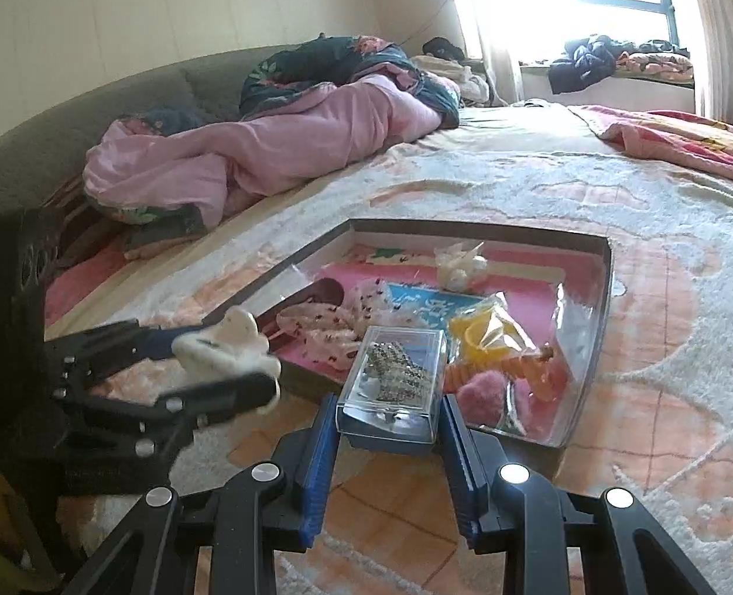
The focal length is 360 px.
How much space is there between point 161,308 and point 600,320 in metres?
0.508

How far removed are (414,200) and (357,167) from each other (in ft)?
1.149

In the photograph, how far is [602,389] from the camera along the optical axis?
184mm

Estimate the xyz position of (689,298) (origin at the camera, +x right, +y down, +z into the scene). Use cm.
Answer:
(28.1, -0.4, 21.9)

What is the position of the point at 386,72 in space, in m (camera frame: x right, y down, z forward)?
(0.056, -0.757, 1.034)

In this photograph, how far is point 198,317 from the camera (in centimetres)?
39.5

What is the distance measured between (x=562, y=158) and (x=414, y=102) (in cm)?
51.6

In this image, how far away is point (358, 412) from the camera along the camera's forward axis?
0.347 feet

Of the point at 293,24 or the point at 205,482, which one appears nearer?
the point at 205,482

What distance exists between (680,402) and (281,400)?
273mm

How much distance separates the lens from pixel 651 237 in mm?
311

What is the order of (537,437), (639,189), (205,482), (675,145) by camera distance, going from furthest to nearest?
(675,145) → (639,189) → (205,482) → (537,437)

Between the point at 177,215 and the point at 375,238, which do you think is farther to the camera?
the point at 177,215

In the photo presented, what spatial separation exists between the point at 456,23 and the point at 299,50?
1.775m

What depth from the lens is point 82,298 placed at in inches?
24.84

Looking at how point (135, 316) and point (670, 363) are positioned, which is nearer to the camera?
point (670, 363)

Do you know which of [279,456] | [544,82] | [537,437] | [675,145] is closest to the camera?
[279,456]

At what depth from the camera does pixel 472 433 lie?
0.301 feet

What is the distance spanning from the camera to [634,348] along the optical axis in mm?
202

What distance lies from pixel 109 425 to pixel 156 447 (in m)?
0.027

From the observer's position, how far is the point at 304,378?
0.222 m

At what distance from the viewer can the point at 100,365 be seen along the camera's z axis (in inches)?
6.17

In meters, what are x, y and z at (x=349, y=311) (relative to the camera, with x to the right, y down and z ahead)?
(-0.013, 0.011, 0.274)
